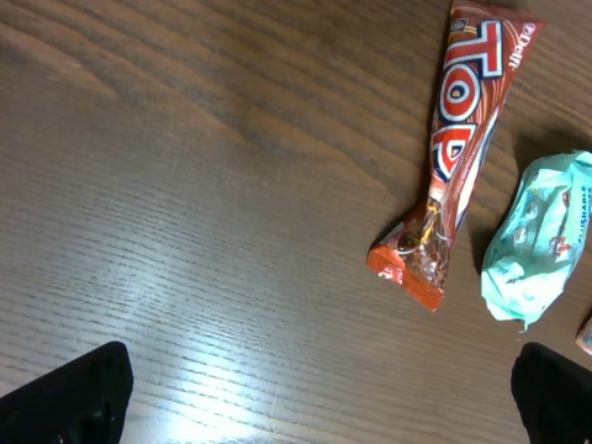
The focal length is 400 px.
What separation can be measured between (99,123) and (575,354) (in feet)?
1.192

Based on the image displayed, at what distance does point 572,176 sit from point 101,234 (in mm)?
276

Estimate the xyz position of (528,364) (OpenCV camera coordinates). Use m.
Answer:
(0.052, 0.032, 0.085)

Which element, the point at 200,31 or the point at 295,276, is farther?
the point at 295,276

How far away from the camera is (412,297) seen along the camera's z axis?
266mm

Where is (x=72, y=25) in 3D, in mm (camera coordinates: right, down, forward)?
(-115, -101, 212)

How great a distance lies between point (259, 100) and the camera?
0.753ft

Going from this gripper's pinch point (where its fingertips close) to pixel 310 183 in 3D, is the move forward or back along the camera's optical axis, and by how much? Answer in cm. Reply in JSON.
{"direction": "forward", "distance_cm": 14.7}

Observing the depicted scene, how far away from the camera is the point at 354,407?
0.277m

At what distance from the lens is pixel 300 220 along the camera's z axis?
0.246 metres

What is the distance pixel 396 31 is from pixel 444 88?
0.046 meters

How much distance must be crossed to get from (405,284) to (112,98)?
198 mm

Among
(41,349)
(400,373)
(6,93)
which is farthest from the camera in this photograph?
(400,373)

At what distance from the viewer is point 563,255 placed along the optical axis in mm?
228

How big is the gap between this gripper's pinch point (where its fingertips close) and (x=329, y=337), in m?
0.175

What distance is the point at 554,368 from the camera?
0.076m

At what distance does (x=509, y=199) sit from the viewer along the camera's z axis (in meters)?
0.260

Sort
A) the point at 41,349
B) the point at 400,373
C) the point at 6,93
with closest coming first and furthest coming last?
the point at 6,93, the point at 41,349, the point at 400,373

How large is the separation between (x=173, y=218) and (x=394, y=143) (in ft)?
0.457

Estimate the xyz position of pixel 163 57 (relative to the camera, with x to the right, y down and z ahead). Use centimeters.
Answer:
(-7.1, -8.9, 22.0)

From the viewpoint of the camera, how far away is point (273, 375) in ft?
0.869

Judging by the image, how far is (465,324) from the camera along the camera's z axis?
0.275 meters

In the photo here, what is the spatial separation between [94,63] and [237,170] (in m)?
0.092

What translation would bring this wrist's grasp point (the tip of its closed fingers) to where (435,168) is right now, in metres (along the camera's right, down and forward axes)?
(0.072, -0.063, 0.120)

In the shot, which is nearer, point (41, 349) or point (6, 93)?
point (6, 93)

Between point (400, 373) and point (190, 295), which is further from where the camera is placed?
point (400, 373)

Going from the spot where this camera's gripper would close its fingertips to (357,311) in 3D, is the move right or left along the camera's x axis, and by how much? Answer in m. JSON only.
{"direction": "right", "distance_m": 0.035}
